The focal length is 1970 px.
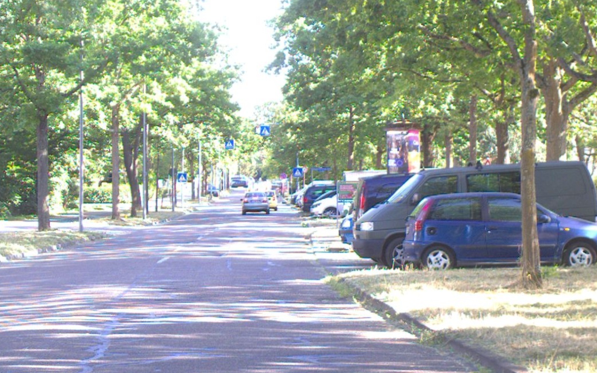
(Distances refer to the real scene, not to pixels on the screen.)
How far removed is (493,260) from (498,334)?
14.5 meters

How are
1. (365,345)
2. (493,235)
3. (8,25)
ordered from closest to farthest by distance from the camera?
1. (365,345)
2. (493,235)
3. (8,25)

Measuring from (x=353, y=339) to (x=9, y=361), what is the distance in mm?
4239

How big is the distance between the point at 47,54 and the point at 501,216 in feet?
95.7

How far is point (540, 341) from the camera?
18925 millimetres

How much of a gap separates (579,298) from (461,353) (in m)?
7.46

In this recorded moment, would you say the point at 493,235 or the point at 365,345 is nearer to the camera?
the point at 365,345

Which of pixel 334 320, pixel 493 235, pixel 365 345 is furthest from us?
pixel 493 235

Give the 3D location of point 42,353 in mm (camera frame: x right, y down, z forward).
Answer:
(-2414, 1570, 18548)

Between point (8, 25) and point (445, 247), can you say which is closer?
point (445, 247)

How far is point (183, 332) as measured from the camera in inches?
832

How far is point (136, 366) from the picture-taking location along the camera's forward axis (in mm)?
17419

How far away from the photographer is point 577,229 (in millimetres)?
34102

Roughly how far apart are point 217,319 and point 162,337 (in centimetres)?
314

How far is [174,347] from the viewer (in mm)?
19374

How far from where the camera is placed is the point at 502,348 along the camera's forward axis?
18631 millimetres

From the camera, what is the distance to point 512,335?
772 inches

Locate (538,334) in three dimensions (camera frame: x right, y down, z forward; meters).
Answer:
(2.35, 1.44, 19.46)

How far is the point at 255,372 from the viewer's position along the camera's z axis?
16766 mm

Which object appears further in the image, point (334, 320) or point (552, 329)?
point (334, 320)

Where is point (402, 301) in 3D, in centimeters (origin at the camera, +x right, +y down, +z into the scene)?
(136, 151, 2604)

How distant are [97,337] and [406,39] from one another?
3965 cm

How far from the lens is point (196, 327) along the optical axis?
22.0 metres
